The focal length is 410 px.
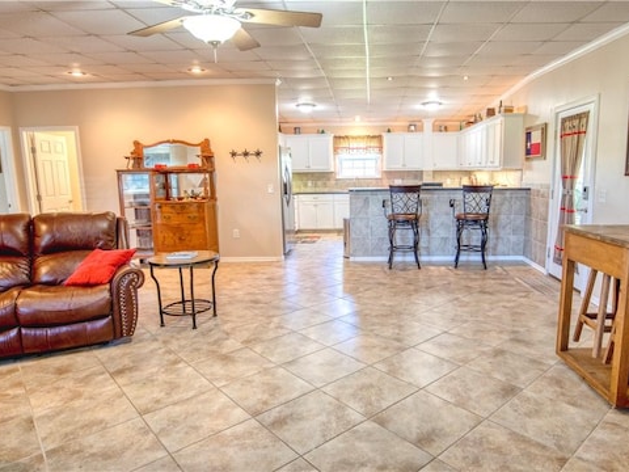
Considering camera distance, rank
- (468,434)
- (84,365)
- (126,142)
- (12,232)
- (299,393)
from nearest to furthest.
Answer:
1. (468,434)
2. (299,393)
3. (84,365)
4. (12,232)
5. (126,142)

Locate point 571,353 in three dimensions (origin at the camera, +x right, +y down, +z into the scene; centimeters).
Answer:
(176, 80, 262)

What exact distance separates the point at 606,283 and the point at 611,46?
257cm

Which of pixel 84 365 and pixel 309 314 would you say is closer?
pixel 84 365

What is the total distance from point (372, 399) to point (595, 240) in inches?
63.7

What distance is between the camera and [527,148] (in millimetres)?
5503

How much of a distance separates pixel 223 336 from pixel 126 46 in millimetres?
3083

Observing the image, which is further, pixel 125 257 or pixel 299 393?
pixel 125 257

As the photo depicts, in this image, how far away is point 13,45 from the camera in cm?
434

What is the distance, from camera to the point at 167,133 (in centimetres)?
616

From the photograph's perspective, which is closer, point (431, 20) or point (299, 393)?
point (299, 393)

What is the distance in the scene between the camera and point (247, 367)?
2.84 metres

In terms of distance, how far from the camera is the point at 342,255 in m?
6.57

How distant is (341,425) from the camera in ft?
6.94

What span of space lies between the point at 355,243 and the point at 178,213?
2554 millimetres

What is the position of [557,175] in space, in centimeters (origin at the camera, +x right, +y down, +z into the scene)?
(290, -73, 457)

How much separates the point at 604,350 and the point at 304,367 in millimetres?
2071

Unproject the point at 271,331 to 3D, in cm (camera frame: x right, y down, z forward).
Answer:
(-35, 80, 348)

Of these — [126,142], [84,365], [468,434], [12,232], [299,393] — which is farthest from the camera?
[126,142]

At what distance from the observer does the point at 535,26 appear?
3408 mm

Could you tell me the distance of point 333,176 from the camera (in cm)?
973

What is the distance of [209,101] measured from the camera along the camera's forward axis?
602 centimetres

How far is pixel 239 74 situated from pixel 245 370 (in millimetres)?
4119
